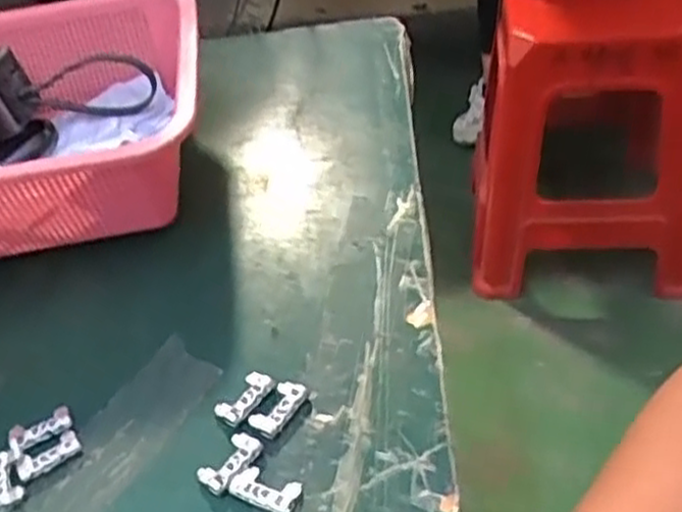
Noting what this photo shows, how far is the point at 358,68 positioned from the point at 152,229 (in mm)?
224

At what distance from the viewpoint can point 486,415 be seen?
1.212 meters

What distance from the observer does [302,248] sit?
463 mm

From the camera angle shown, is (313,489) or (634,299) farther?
(634,299)

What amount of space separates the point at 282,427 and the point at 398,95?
11.35 inches

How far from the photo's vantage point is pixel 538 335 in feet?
4.444

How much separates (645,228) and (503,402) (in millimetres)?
374

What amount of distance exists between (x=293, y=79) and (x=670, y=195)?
909 mm

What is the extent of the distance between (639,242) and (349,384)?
1.060 m

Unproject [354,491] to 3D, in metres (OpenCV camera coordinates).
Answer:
(0.006, 0.104, 0.348)

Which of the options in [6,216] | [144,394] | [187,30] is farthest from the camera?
[187,30]

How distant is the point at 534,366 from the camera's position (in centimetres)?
125.5

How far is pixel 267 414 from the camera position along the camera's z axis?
382 mm

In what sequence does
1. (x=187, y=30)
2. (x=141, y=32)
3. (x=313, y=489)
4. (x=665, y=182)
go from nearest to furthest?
(x=313, y=489) → (x=187, y=30) → (x=141, y=32) → (x=665, y=182)

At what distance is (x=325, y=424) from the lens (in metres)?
0.376

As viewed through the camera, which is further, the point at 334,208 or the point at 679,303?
the point at 679,303

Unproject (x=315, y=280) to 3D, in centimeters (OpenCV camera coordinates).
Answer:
(-1.4, 1.4, 44.4)

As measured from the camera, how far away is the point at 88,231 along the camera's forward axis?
47.9 centimetres

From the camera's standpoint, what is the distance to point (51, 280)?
0.482 meters

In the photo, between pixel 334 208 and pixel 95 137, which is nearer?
pixel 334 208

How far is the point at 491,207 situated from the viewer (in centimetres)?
145.2

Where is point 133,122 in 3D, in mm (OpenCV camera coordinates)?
(-144, -92, 544)

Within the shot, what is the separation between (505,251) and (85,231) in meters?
1.064
